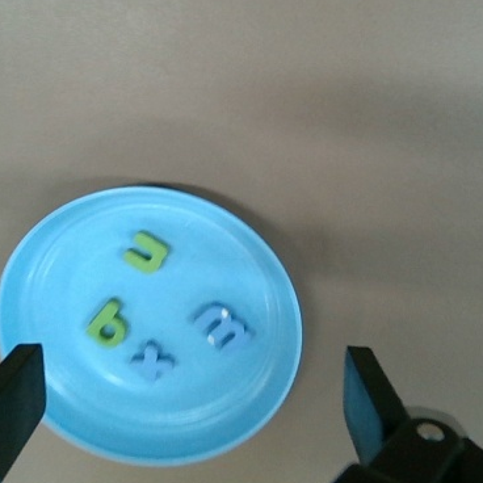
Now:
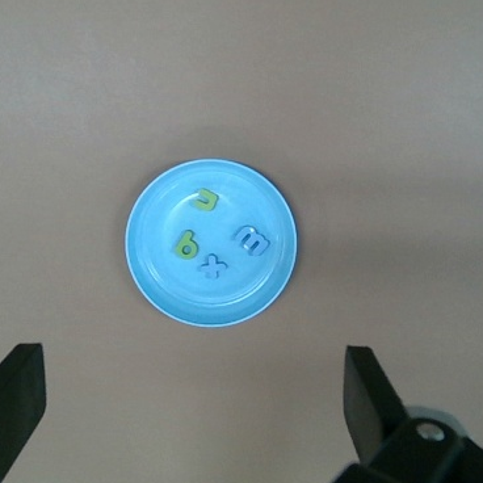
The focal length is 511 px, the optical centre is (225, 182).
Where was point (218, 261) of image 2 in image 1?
[161, 355]
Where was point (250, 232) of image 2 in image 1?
[220, 317]
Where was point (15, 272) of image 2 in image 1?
out of view
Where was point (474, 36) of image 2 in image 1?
out of view
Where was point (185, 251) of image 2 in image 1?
[106, 332]
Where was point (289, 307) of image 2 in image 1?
[276, 435]
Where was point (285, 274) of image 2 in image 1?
[274, 397]
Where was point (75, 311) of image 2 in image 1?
out of view
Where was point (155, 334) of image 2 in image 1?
[52, 449]
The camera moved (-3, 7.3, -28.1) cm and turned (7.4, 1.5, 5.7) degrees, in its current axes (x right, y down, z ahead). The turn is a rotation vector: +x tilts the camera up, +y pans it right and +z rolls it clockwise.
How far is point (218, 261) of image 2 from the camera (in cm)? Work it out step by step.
In image 1: (161, 355)
Lens distortion: small
With the camera's turn undone = (161, 355) rotated by (-7.4, -1.5, -5.7) degrees = (165, 440)
Disparity in y = 440 − 261 = 179 px
Pixels from centre = 440 − 182 = 258 px
Depth = (focal length × move down − pixels from centre × move ahead) ÷ disparity = (511 × 7.3 − 258 × (-28.1)) ÷ 179 = (3730.3 − (-7249.8)) ÷ 179 = 10980.1 ÷ 179 = 61.3 cm
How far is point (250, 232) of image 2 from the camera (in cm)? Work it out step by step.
In image 1: (220, 317)
Lens distortion: small
With the camera's turn undone = (220, 317) rotated by (-7.4, -1.5, -5.7) degrees = (224, 391)
Disparity in y = 391 − 232 = 159 px
Pixels from centre = 391 − 182 = 209 px
Depth = (focal length × move down − pixels from centre × move ahead) ÷ disparity = (511 × 7.3 − 209 × (-28.1)) ÷ 159 = (3730.3 − (-5872.9)) ÷ 159 = 9603.2 ÷ 159 = 60.4 cm
